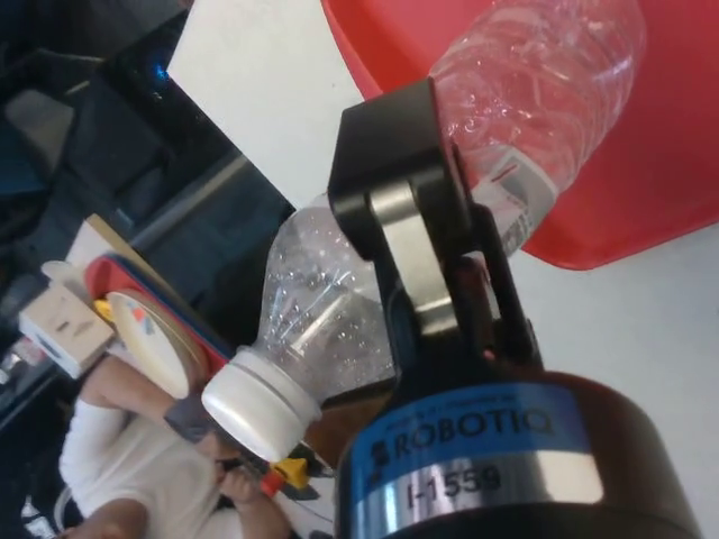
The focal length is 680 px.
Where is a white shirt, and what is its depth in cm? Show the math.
Location: (118, 455)
Edge pixels: (63, 452), (217, 500)
Apparent size = sqrt((217 - 63)^2 + (500 - 452)^2) = 161 px
Real size: about 40.6 cm
Distance = focal length * real size / apparent size = 680 * 40.6 / 161 = 171.5 cm
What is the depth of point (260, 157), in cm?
62.2
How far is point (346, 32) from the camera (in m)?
0.432
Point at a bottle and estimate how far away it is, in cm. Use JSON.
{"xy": [522, 44], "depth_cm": 26.7}
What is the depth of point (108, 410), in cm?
168.6
